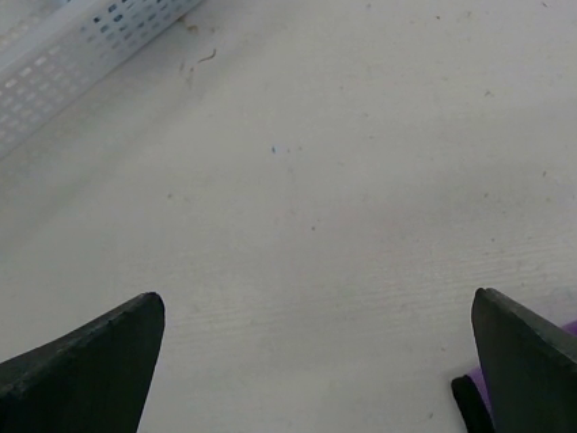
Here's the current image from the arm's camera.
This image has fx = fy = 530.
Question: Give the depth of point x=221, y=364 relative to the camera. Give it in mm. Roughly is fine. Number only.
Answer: 339

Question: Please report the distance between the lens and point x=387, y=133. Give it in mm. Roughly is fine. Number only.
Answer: 366

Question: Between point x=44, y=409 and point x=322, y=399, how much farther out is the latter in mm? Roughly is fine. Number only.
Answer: 233

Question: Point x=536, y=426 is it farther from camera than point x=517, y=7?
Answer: No.

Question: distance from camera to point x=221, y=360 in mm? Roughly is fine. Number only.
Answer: 340

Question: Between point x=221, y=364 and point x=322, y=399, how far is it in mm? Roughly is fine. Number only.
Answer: 67

